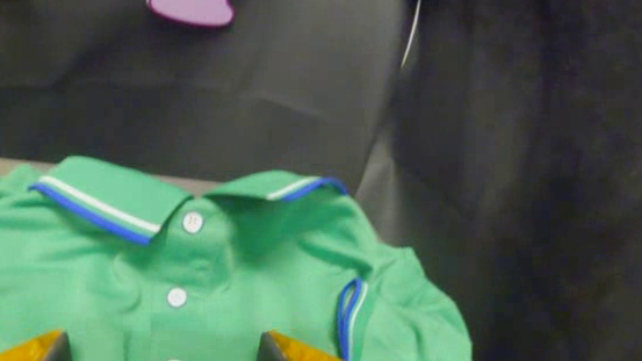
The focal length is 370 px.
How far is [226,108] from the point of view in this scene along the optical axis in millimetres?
588

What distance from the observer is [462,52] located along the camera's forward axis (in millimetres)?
537

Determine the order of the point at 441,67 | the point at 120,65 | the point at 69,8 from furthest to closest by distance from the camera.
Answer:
1. the point at 441,67
2. the point at 120,65
3. the point at 69,8

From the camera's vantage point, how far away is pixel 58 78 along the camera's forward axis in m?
0.440

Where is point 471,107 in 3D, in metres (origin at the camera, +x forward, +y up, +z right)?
(0.538, 0.125, 0.247)

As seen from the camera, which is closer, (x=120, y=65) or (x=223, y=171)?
(x=120, y=65)

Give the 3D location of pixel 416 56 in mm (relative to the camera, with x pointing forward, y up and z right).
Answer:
(622, 244, 189)

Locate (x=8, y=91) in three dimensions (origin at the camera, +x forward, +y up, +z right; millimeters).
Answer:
(406, 171, -454)

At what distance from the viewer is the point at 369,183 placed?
708 millimetres

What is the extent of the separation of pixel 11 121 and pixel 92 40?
0.670ft

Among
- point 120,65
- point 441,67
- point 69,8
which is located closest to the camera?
point 69,8

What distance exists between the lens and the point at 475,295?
0.519 metres

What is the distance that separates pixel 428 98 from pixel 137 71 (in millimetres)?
477

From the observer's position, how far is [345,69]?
61.7 cm

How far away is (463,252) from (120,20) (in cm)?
65.2

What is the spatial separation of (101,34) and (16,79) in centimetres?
15.7

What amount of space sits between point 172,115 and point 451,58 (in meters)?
0.476

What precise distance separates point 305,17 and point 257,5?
0.082 m

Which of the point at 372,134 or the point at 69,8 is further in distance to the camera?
the point at 372,134

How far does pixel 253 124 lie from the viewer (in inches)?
24.15

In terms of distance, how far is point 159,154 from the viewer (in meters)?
0.579

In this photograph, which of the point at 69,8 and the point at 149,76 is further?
the point at 149,76

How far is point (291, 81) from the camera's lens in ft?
1.970
